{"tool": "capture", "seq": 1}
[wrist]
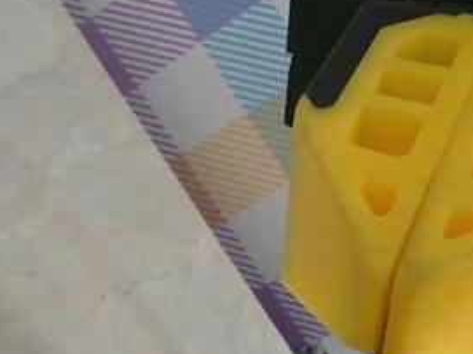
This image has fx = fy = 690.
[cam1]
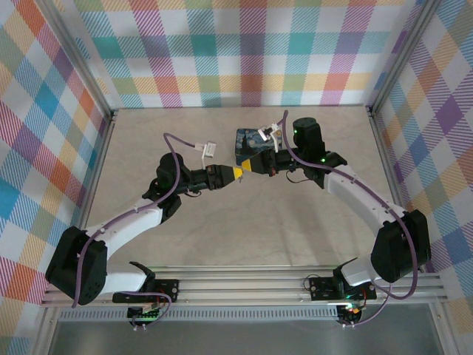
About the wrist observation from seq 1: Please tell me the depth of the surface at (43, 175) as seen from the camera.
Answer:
~51.8 cm
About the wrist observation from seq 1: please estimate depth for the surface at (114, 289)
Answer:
~51.8 cm
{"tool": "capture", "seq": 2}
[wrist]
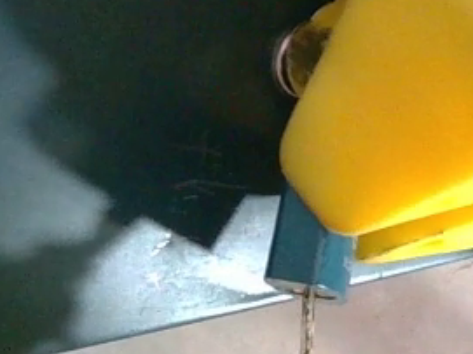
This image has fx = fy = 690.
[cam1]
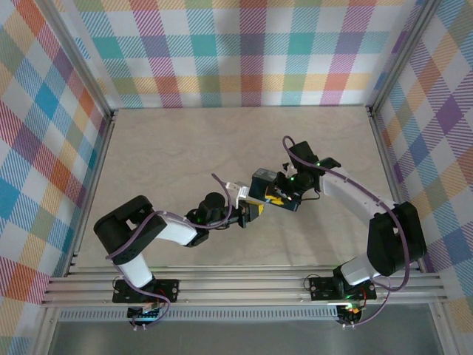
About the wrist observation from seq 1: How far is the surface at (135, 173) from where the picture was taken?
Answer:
~63.0 cm
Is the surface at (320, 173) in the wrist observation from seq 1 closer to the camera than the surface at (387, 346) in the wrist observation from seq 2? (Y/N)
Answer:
Y
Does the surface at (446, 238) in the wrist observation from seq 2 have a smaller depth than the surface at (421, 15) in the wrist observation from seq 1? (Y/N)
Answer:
Y
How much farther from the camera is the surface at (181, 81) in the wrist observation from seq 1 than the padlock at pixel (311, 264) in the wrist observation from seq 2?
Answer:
65.8 cm
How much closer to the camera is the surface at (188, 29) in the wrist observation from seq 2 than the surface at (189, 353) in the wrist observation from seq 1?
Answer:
45.6 cm
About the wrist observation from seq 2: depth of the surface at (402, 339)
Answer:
~27.7 cm
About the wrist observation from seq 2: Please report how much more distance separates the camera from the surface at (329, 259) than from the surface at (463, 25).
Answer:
~2.5 cm
